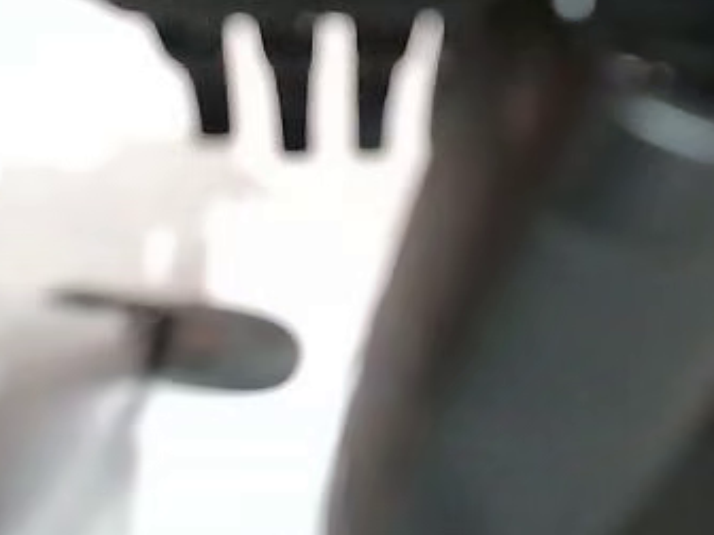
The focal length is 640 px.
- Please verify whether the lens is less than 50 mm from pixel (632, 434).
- no
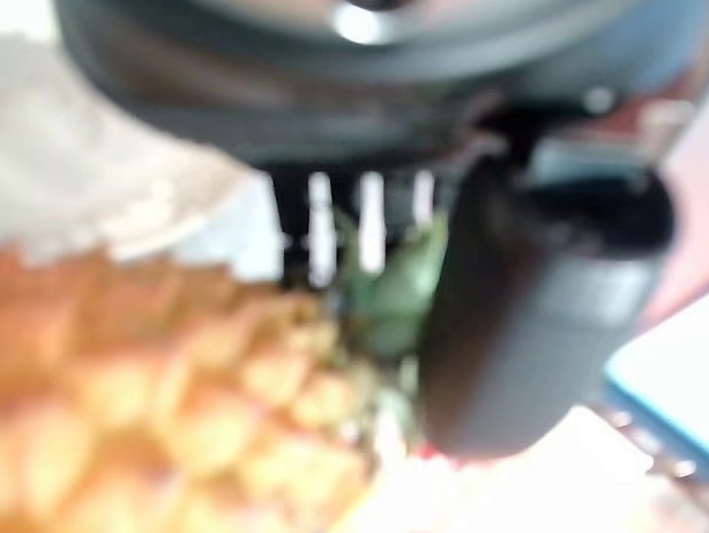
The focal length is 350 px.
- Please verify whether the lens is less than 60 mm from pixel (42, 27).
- no
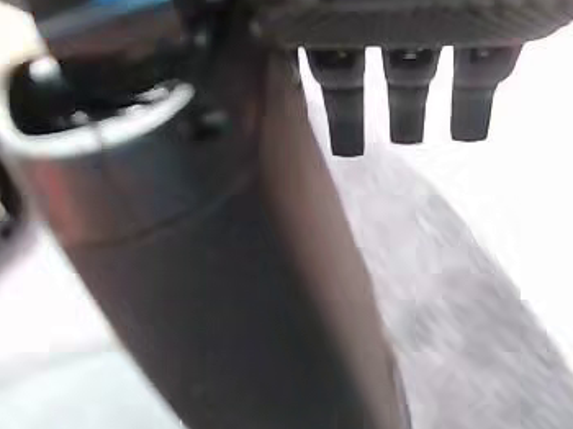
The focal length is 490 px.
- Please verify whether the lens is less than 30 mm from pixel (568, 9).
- no
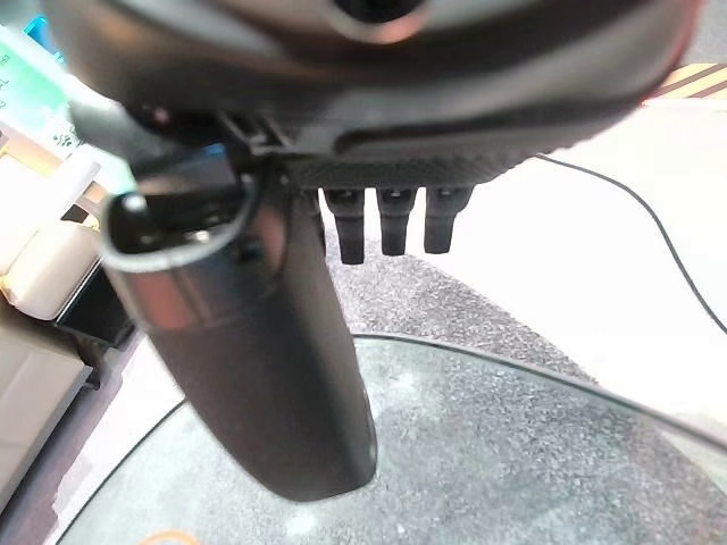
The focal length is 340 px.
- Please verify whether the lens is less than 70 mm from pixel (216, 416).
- no
